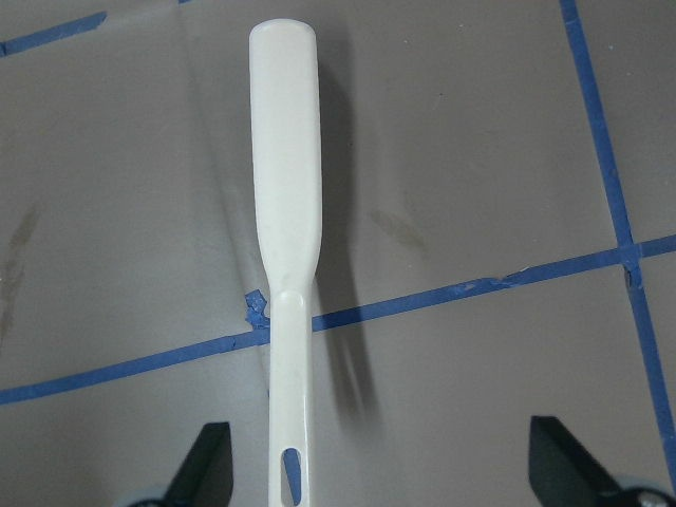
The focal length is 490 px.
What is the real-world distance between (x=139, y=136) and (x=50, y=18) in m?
0.103

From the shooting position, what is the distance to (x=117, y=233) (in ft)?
1.081

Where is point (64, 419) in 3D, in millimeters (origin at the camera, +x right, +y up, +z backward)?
(-188, -114, -334)

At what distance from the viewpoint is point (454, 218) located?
313 millimetres

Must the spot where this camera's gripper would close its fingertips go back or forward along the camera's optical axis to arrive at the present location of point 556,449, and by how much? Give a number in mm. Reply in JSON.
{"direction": "back", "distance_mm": 34}

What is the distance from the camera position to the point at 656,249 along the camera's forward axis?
0.304 meters

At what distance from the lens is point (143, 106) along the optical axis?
32.7 centimetres

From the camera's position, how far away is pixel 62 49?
0.331 metres

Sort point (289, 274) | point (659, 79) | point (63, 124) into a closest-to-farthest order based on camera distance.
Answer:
1. point (289, 274)
2. point (659, 79)
3. point (63, 124)

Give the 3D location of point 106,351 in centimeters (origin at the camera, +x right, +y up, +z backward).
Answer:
(-15.8, -6.6, -33.1)

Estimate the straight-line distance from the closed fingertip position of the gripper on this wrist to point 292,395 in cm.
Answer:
9.3

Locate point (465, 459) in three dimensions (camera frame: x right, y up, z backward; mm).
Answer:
(80, -132, -315)

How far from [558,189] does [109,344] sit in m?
0.310

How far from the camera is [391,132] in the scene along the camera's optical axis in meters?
0.315

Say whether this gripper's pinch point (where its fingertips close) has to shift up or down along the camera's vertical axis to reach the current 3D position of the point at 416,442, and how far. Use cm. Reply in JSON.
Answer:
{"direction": "down", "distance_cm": 6.4}

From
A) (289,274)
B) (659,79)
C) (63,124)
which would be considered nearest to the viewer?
(289,274)

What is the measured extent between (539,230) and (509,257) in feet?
0.081

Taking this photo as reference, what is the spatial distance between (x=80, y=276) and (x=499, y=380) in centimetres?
28.5

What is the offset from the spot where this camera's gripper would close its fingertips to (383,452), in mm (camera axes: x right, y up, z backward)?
(17, -71, -158)

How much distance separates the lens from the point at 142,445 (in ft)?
1.083

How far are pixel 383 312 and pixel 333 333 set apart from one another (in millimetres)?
36

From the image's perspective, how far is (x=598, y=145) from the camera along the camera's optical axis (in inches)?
12.05

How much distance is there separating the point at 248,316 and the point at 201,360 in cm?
4.4

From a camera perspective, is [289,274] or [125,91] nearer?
[289,274]

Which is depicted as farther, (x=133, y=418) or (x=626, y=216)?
(x=133, y=418)

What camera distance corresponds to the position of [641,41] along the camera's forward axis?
0.995 ft

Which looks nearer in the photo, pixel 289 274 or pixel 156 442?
pixel 289 274
